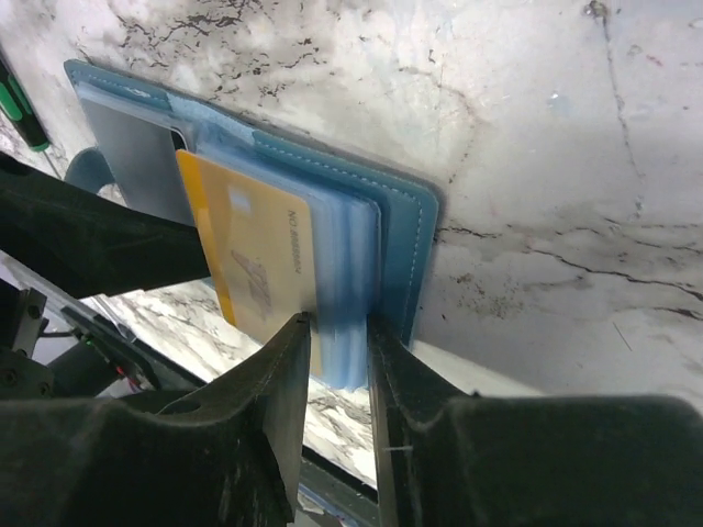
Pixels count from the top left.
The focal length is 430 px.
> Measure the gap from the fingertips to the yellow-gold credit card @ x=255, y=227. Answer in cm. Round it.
Distance is 4 cm.
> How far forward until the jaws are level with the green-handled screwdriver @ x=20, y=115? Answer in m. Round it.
Around 0.13 m forward.
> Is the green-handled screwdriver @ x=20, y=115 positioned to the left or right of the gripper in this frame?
Left, as far as I can tell.
